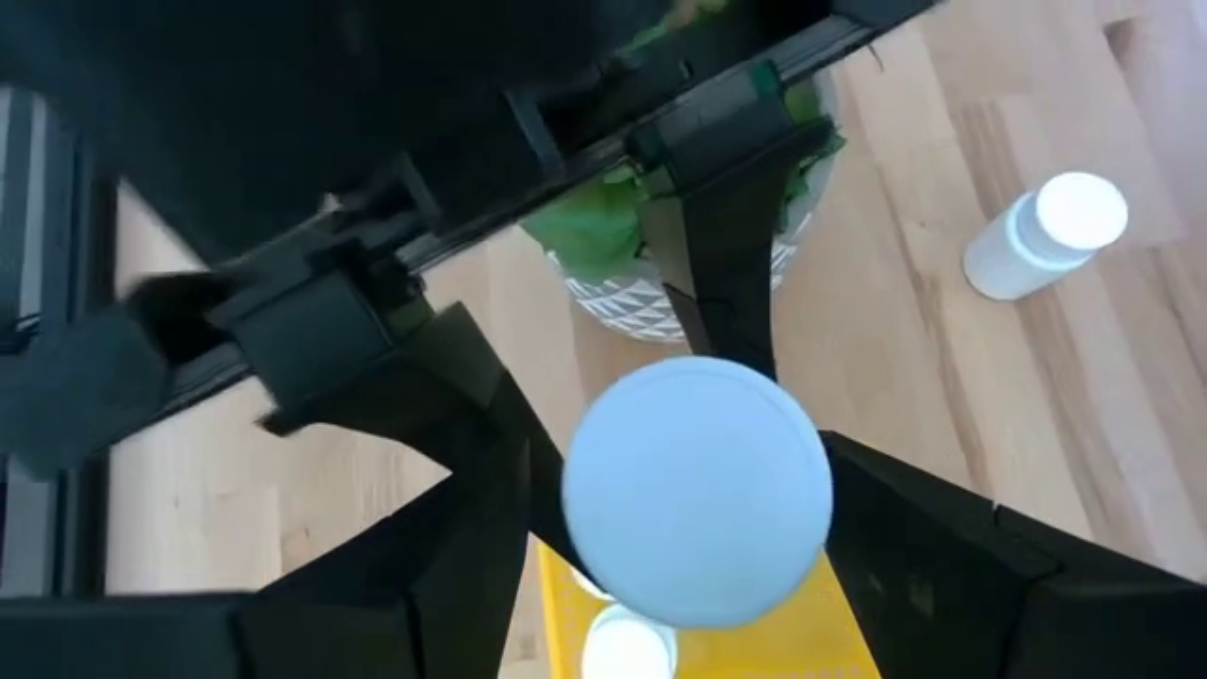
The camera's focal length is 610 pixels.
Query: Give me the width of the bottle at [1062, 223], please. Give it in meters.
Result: 0.041 meters
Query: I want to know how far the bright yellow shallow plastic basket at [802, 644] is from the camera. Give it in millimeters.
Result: 297 millimeters
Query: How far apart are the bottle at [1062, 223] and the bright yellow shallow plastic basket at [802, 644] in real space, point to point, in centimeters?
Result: 22.6 centimeters
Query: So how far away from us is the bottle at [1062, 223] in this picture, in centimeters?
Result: 26.1 centimeters
